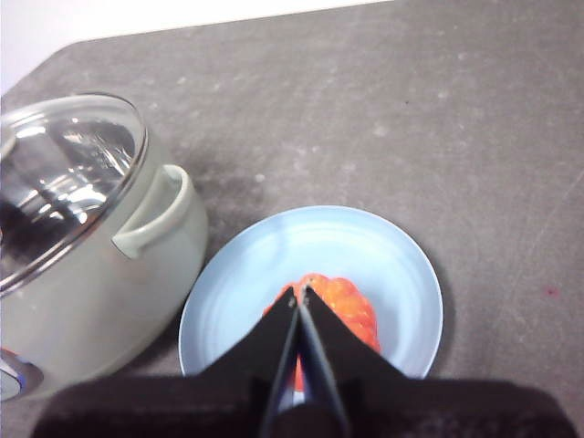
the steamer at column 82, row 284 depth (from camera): 26.3 cm
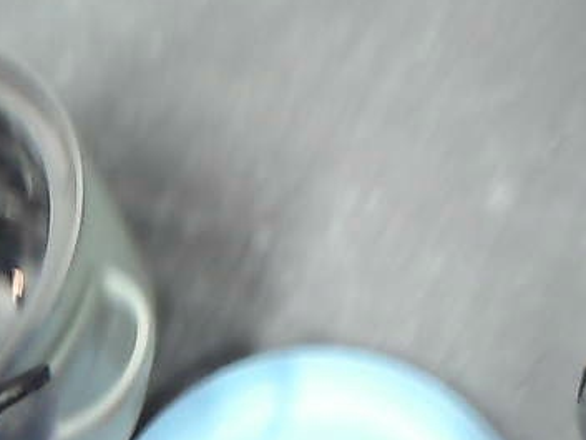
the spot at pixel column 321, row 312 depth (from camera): 41.0 cm
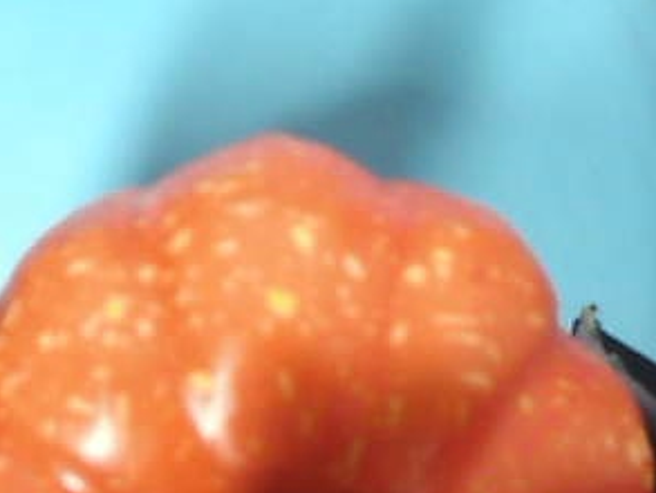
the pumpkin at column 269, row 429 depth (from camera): 8.3 cm
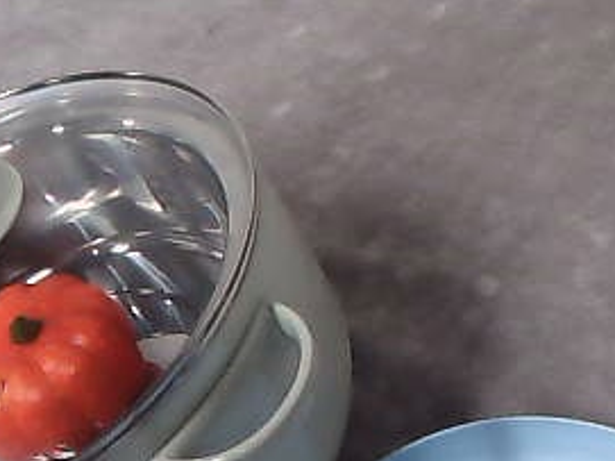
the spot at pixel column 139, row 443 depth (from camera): 33.9 cm
